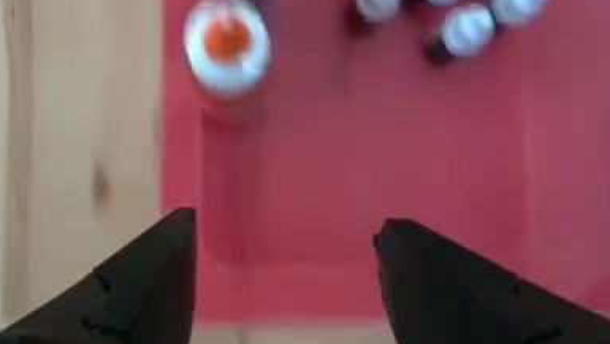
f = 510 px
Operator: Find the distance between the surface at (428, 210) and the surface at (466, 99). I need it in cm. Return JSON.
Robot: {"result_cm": 6.0}
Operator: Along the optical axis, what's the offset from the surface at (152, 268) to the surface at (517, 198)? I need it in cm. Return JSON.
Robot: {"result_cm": 20.1}
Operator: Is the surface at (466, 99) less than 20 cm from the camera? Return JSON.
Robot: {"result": false}
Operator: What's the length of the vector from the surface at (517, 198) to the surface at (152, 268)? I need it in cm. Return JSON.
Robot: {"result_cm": 23.9}
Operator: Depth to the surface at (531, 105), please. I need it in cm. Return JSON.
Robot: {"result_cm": 27.7}
